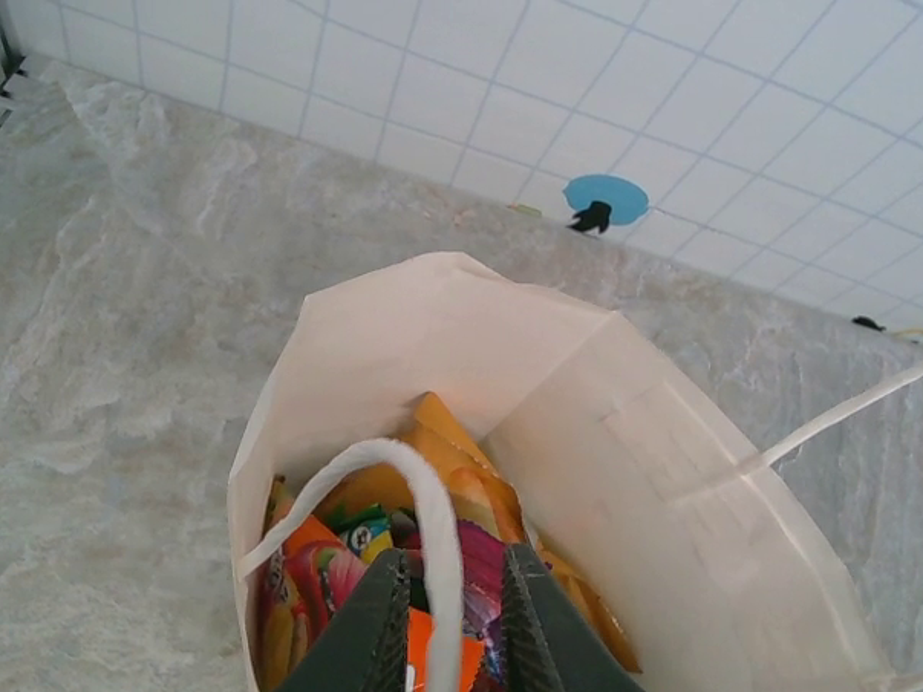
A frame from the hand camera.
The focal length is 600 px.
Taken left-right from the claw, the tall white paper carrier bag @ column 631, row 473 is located 70 millimeters right.
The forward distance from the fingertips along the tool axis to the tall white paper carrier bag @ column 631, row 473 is 121 millimeters.
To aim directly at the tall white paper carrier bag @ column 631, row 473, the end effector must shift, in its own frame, down.
